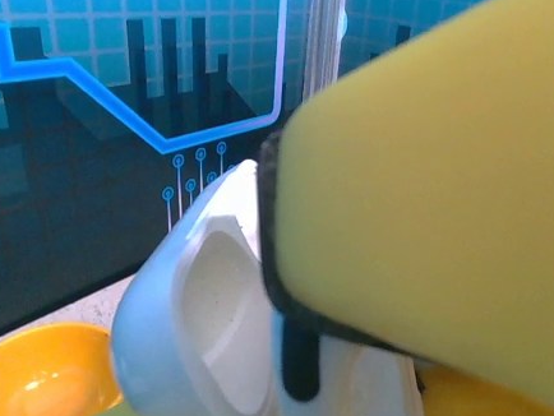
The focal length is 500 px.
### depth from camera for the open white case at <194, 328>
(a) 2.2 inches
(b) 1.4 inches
a

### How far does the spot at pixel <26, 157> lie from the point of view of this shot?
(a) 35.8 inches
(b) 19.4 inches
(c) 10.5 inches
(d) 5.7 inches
b

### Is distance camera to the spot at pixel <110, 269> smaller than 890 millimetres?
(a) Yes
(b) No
a

